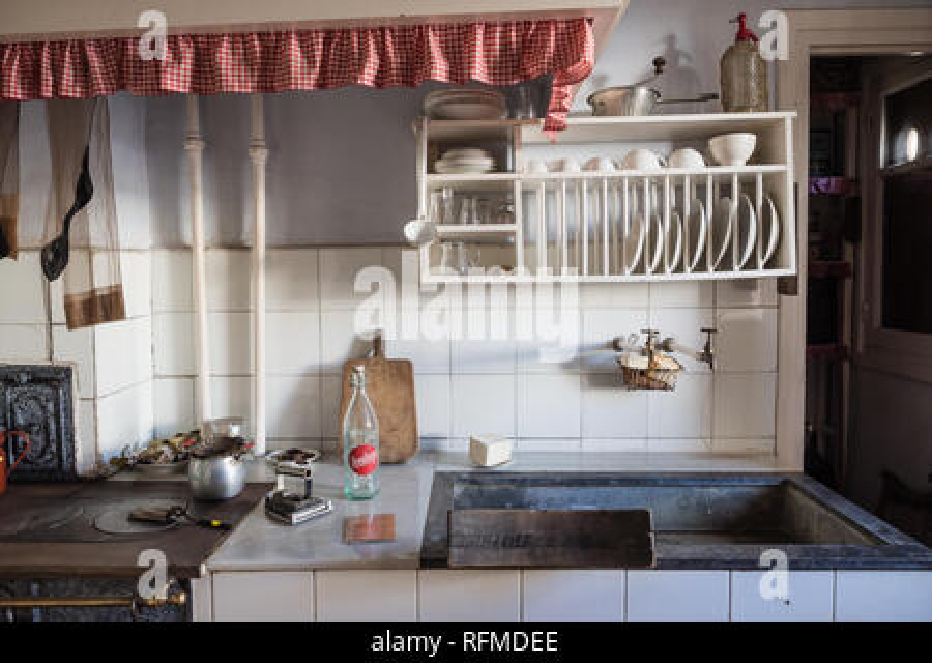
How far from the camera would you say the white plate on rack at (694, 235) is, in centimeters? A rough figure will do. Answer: It's roughly 232 centimeters from the lens.
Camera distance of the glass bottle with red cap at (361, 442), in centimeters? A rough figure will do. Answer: Looks like 221 centimeters.
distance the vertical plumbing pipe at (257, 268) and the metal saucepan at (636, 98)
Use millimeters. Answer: Looks like 1106 millimeters.
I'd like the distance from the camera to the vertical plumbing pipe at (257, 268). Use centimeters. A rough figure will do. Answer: It's roughly 240 centimeters from the lens.
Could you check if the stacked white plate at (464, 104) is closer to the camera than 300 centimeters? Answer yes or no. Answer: yes
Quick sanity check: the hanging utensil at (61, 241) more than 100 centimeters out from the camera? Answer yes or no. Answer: yes
